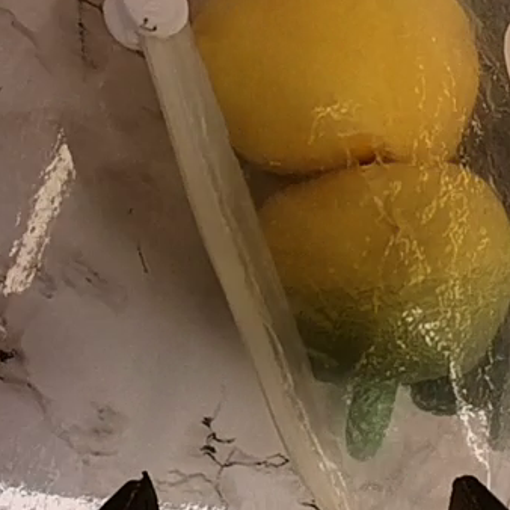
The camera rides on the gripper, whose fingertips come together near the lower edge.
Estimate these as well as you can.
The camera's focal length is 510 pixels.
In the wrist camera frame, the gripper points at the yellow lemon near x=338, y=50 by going up.
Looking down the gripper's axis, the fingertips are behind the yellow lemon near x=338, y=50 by 4.7 centimeters.
